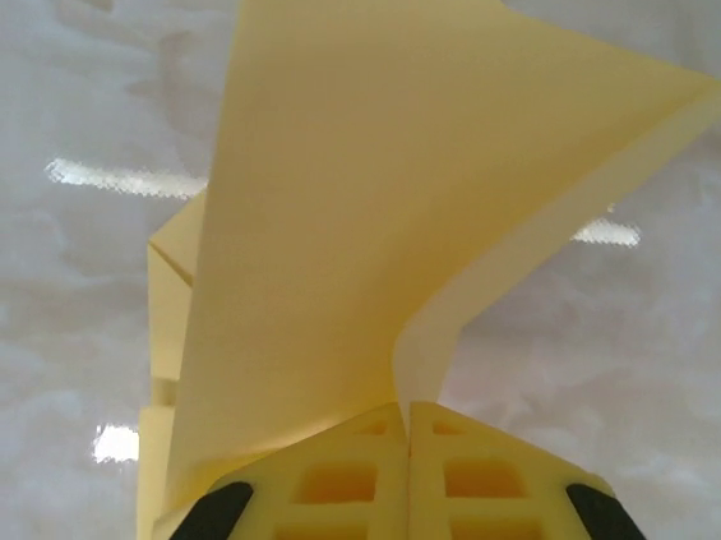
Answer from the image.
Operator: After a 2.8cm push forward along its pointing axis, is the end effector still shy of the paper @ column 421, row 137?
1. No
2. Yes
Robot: 2.
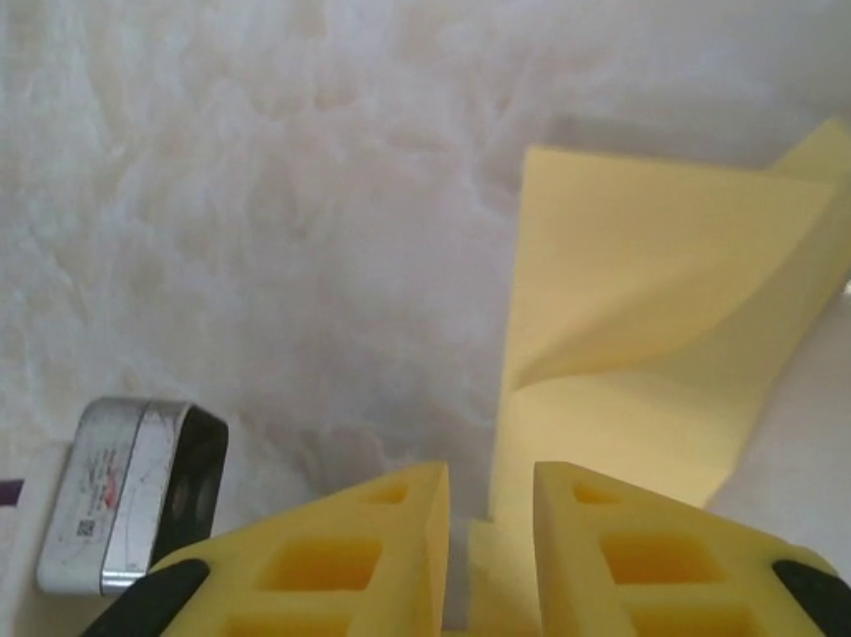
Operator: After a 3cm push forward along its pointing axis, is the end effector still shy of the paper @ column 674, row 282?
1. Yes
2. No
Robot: 1.
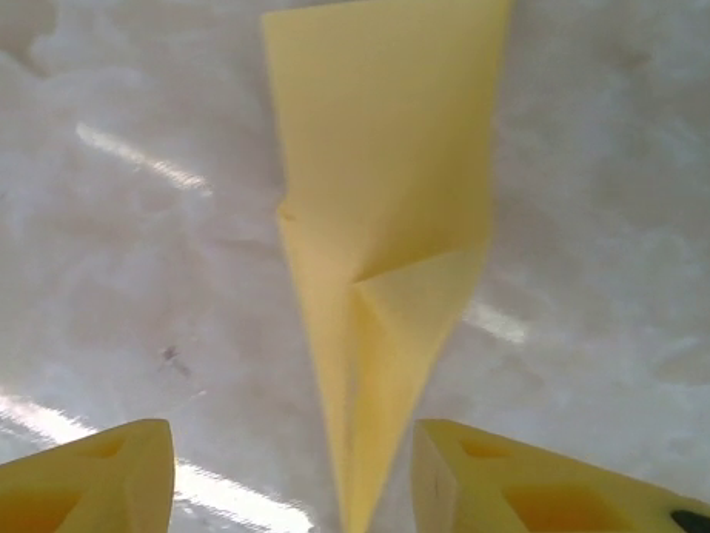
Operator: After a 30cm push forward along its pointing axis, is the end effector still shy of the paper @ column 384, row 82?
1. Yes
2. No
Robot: 2.
